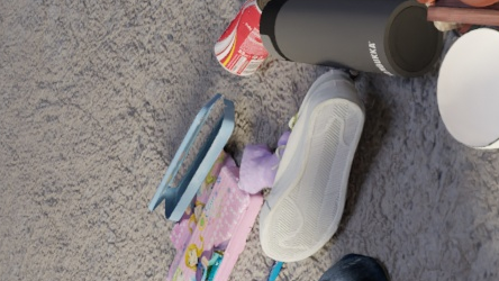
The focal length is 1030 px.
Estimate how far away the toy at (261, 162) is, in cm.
127.7
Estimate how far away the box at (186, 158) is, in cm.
139.7
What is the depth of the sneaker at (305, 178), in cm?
117.8
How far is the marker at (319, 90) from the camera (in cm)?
122.7
